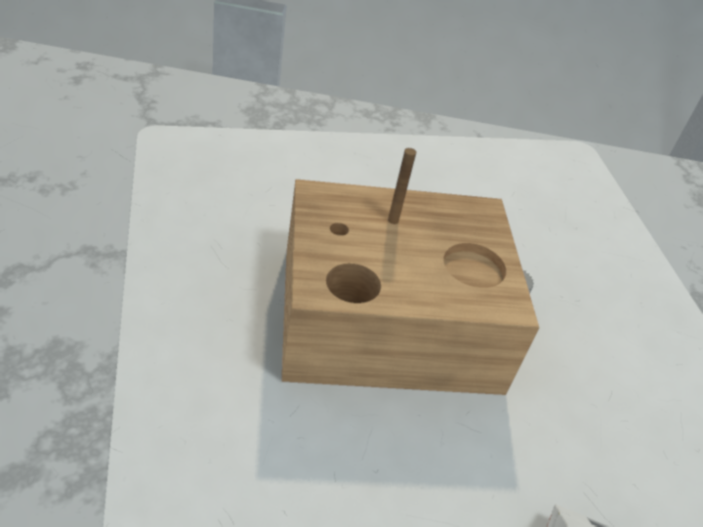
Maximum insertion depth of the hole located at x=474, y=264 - 0.7 cm
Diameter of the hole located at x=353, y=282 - 3.0 cm
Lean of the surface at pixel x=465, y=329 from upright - 0 deg
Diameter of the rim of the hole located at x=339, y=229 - 1.2 cm
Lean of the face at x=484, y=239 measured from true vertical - 90 deg
